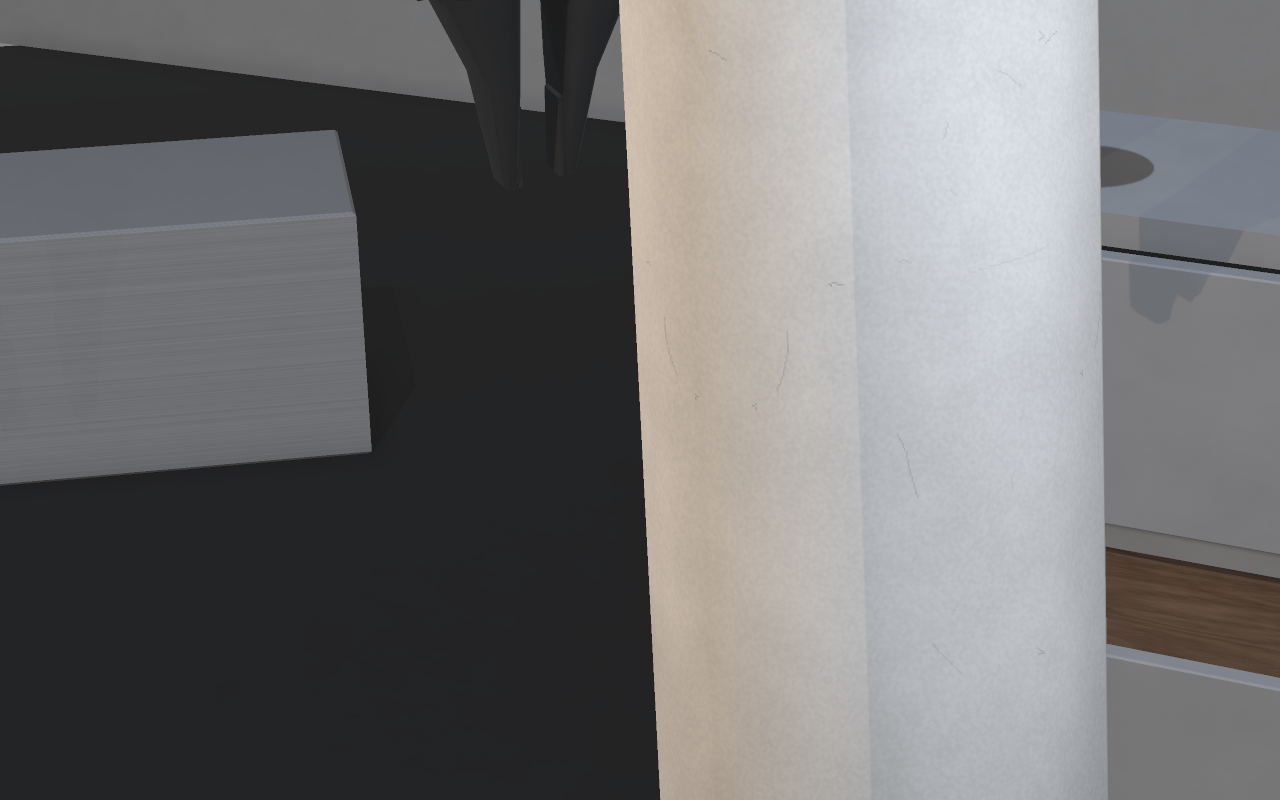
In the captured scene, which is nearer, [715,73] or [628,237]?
[715,73]

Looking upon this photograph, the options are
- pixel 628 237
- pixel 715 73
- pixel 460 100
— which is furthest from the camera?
pixel 460 100

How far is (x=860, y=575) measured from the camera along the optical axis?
1.382 ft

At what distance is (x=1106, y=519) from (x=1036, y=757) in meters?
0.99

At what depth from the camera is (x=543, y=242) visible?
380.5 centimetres

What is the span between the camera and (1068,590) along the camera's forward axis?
435 millimetres

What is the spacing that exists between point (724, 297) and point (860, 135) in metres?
0.03

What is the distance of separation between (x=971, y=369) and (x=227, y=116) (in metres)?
4.04

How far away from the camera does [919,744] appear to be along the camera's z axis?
428 millimetres

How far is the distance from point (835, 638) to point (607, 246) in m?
3.37

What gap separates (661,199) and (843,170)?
1.32 inches

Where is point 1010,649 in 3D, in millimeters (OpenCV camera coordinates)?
(58, 39, 429)

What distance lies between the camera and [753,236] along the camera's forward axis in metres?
0.41

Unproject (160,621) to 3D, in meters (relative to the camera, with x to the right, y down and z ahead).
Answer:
(-0.488, 0.225, 2.798)

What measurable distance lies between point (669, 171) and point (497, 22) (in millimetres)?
461

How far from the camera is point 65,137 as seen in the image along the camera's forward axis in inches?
168.88

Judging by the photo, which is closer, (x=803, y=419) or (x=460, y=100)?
(x=803, y=419)

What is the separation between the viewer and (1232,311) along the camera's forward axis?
1.34 m

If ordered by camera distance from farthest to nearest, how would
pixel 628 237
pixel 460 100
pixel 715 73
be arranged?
pixel 460 100 → pixel 628 237 → pixel 715 73

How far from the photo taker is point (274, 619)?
2.80 metres

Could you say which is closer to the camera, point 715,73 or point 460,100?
point 715,73

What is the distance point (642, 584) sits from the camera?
9.351 feet

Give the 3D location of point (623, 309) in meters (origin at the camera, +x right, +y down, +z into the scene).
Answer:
(-0.021, -0.117, 3.566)
